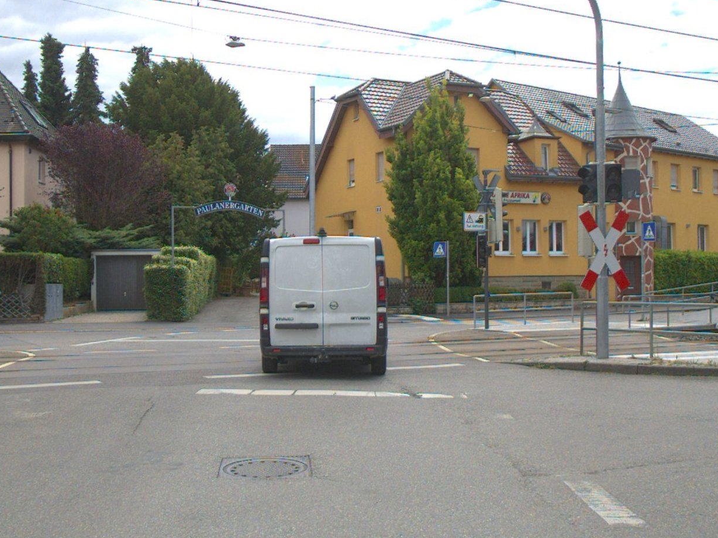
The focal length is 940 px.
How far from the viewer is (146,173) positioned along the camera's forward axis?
4325 cm

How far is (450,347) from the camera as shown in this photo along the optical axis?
1980 cm

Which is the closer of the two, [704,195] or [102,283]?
[102,283]

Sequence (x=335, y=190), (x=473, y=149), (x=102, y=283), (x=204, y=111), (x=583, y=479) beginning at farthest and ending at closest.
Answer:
(x=204, y=111), (x=335, y=190), (x=473, y=149), (x=102, y=283), (x=583, y=479)

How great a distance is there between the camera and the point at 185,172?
4658 cm

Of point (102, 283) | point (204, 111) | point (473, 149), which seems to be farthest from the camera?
point (204, 111)

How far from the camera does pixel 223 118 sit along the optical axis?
174 ft

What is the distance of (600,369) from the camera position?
14731mm

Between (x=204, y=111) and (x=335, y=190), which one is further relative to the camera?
(x=204, y=111)

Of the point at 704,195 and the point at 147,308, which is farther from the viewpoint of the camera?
the point at 704,195

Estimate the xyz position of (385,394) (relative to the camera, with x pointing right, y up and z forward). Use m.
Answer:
(0.32, -1.46, 11.66)

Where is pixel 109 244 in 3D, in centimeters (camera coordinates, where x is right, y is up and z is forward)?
(-1029, 95, 3841)

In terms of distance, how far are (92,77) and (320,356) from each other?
59519mm

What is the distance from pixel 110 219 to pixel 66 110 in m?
29.8

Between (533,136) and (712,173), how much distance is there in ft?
59.8

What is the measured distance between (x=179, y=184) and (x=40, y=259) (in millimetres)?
14934

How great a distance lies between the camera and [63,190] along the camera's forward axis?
48.0m

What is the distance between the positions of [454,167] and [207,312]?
12.3 meters

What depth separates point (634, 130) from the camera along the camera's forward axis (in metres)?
48.7

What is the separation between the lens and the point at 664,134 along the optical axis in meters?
58.2

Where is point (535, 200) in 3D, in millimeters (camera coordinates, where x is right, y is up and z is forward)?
(8323, 3107, 45165)

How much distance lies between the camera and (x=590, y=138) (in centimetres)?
4729

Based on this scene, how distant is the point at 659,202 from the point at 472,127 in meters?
16.1
